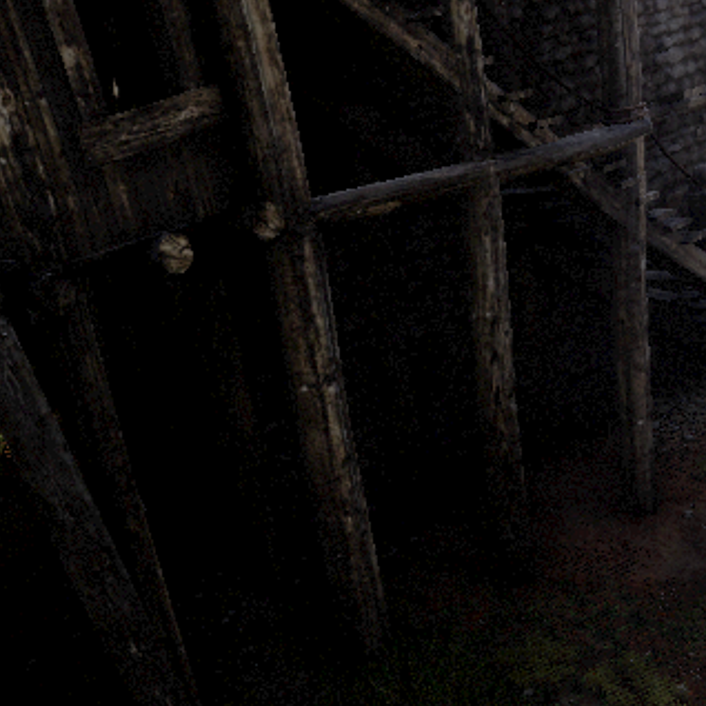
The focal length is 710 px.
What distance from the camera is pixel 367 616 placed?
300 inches

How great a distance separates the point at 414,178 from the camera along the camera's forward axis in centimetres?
768

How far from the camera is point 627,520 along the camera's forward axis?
1026 centimetres

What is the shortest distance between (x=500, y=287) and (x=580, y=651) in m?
4.14

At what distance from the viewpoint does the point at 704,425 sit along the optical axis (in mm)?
12621

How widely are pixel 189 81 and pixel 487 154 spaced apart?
3.18 m

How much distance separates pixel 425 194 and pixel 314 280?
154 centimetres

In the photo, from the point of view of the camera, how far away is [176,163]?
654 centimetres

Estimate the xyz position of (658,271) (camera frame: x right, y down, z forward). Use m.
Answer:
(4.70, -1.11, 12.01)

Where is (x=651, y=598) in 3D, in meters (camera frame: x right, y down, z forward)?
(3.59, 2.99, 8.47)

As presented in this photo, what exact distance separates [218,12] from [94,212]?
1.97 metres

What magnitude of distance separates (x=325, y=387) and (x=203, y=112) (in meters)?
2.67

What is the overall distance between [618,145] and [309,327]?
4525mm

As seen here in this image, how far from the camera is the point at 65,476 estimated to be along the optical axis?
5.57m

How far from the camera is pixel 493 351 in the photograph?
27.7 feet

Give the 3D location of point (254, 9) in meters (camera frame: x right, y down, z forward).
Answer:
(-0.87, -2.77, 6.60)

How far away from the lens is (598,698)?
22.7 feet

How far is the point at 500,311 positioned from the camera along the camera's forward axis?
8.38m

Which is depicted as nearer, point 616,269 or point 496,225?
point 496,225
